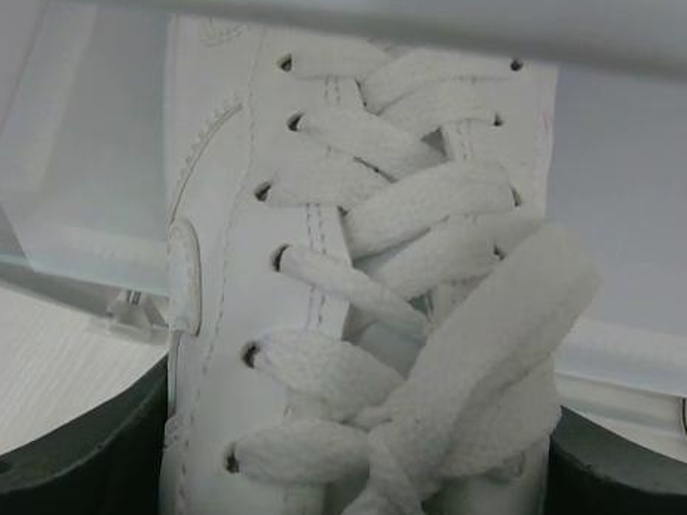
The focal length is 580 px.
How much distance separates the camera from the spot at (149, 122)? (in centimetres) 20.1 cm
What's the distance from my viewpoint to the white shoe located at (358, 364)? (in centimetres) 7.7 cm
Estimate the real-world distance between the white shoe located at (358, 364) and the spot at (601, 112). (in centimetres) 16.1 cm
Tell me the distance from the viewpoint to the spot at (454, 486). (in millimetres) 72 mm
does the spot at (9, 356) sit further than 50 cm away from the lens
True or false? false
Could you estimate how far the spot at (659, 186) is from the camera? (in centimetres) 19.0 cm
